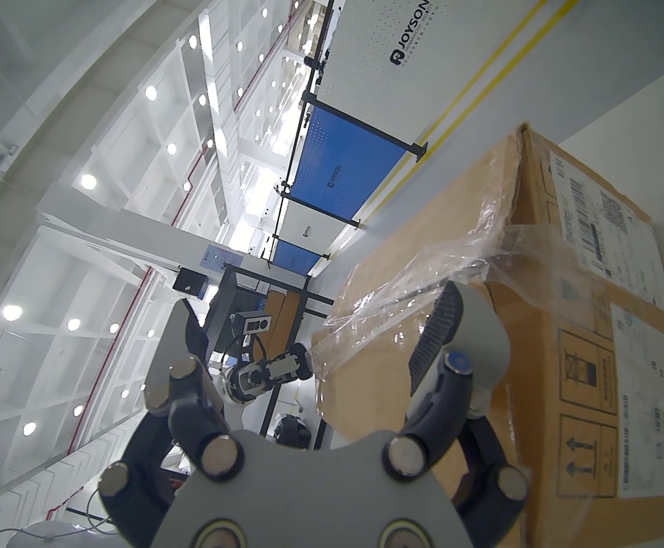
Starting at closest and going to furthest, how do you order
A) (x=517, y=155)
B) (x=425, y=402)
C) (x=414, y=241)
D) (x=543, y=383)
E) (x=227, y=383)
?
(x=425, y=402)
(x=543, y=383)
(x=517, y=155)
(x=414, y=241)
(x=227, y=383)

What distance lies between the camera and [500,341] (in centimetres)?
7.5

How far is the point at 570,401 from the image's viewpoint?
0.305 feet

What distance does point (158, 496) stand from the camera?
6.0cm

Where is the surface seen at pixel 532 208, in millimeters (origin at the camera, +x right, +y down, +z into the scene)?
(109, -34, 118)

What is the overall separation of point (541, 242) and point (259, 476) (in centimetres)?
13.9

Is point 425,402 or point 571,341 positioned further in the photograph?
point 571,341

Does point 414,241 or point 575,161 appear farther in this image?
point 414,241

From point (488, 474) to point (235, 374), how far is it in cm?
41.3

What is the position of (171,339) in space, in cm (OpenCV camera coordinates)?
(-5.3, 2.4, 9.2)

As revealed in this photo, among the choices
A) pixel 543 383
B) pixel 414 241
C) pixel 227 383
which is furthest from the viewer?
pixel 227 383

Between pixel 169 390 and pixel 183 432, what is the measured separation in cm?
1.6

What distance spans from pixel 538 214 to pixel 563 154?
0.07 metres

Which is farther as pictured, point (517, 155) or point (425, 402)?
point (517, 155)

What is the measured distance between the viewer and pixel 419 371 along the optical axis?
88 millimetres

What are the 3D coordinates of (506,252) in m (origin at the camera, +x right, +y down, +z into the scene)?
(0.088, -0.010, 0.112)

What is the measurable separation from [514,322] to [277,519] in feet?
0.40

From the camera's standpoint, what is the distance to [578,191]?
0.431ft

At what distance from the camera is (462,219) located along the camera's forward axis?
0.531 ft

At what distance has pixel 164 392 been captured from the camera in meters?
0.07

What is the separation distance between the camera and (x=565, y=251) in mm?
110

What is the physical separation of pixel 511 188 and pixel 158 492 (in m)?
0.19

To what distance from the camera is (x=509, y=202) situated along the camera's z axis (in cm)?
12.3
